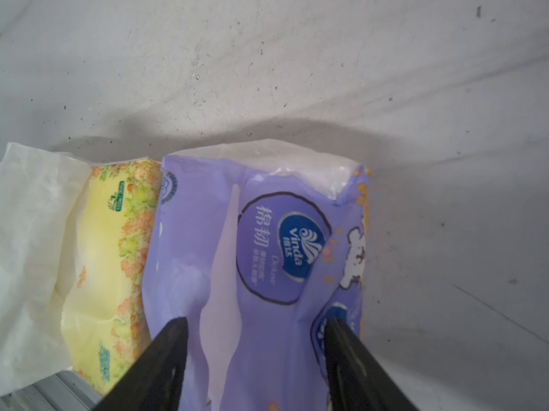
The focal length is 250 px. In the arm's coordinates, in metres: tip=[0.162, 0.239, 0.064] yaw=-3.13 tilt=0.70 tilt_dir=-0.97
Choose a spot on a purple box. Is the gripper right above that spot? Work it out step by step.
Purple box: pixel (256, 238)
Going straight down, the gripper lands at: (259, 332)
Error right in the picture ≈ 0.000 m
Error up in the picture ≈ 0.034 m
Picture right, in the arm's axes = (cos(yaw), sin(yaw)) = (cos(-3.13), sin(-3.13)) = (-1.000, -0.012)
Picture up, in the arm's axes = (-sin(yaw), cos(yaw)) = (0.012, -1.000)
Move = error right × picture right + error up × picture up = 0.000 × (-1.000, -0.012) + 0.034 × (0.012, -1.000) = (0.000, -0.034) m
Goal = tip + move = (0.162, 0.239) + (0.000, -0.034) = (0.162, 0.205) m
Distance to move = √(0.000² + (-0.034)²) = 0.034 m
Lined up (within 0.02 m)? 0.034 ≥ 0.02, so no
